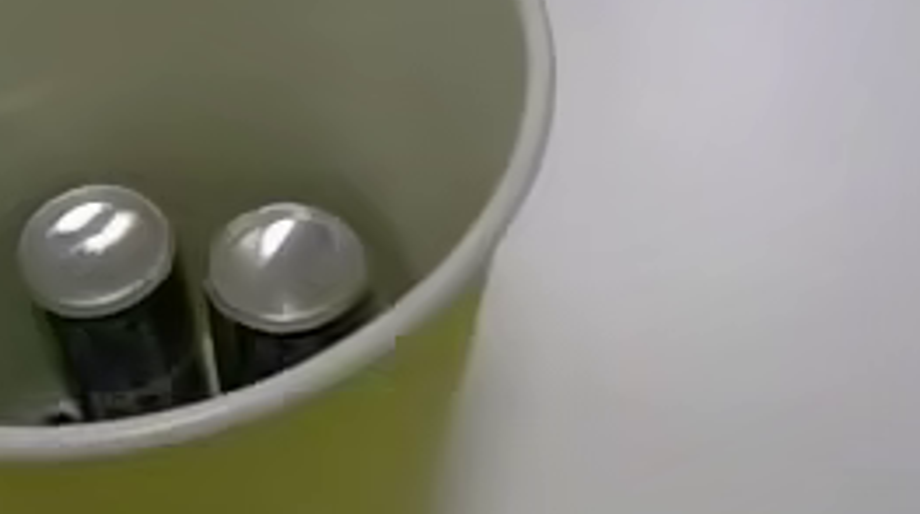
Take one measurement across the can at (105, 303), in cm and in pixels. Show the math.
Real span ≈ 4.0 cm
Edge pixels: (48, 322), (181, 278)
Apparent span = √((181 - 48)² + (322 - 278)²) = 140 px
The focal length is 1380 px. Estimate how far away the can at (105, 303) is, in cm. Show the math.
Depth = focal length × real span / apparent span = 1380 × 4.0 / 140 = 39.4 cm
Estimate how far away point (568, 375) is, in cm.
52.8
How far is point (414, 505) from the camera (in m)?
0.39
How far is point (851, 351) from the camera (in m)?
0.53
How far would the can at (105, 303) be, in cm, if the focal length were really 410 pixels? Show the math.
Depth = focal length × real span / apparent span = 410 × 4.0 / 140 = 11.7 cm
